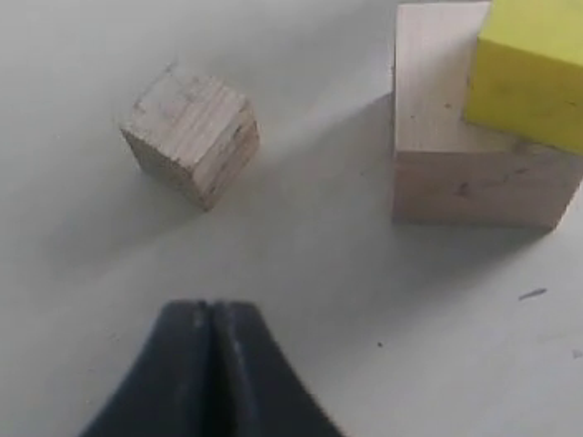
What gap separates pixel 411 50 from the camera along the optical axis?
0.376 meters

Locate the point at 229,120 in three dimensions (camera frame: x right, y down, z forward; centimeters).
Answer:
(-3.1, -4.9, 40.3)

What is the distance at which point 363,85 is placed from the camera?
46.2cm

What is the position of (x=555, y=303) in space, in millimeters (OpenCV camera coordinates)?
(123, 39, 407)

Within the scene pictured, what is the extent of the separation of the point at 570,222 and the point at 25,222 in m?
0.284

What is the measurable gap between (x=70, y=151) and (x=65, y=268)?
0.072 metres

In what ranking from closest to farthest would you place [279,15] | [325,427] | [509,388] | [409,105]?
[325,427], [409,105], [509,388], [279,15]

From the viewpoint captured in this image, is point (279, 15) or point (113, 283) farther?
point (279, 15)

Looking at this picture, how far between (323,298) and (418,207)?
0.065m

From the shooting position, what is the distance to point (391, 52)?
0.468m

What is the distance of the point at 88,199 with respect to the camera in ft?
1.466

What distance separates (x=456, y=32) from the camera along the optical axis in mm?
379

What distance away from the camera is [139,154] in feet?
1.398

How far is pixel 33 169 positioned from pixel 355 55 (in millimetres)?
197

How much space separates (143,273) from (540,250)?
0.653 ft

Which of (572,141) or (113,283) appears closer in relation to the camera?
(572,141)

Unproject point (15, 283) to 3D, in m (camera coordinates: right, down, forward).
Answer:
(-0.148, 0.035, 0.431)

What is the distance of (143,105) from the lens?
41.1 cm

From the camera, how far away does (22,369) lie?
16.23 inches

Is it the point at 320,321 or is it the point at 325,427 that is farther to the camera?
the point at 320,321

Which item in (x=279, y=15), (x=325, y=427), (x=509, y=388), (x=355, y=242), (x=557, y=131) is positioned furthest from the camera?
(x=279, y=15)

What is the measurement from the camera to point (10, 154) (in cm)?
46.2

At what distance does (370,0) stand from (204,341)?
412 mm
